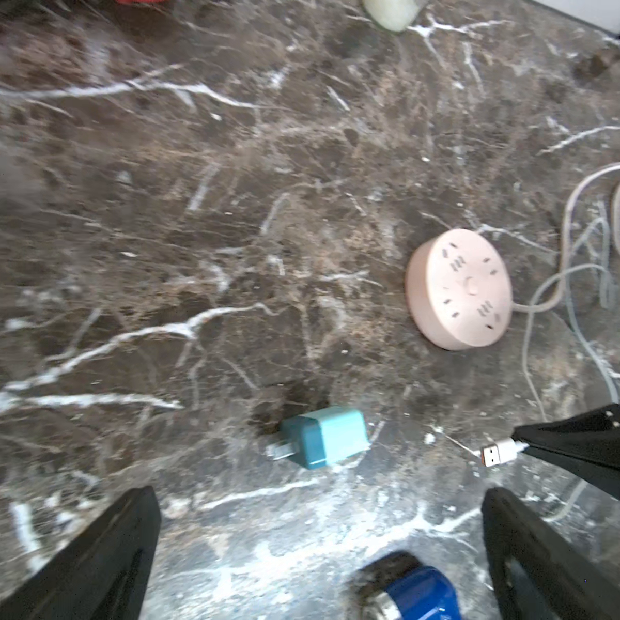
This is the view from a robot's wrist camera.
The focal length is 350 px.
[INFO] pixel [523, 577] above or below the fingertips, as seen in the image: below
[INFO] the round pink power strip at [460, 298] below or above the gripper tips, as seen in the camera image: above
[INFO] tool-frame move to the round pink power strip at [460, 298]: right: 4.9 inches; down: 1.6 inches; forward: 8.3 inches
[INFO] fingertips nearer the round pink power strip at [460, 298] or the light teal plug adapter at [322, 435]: light teal plug adapter
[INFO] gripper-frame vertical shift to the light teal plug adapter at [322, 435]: down: 3.0 inches
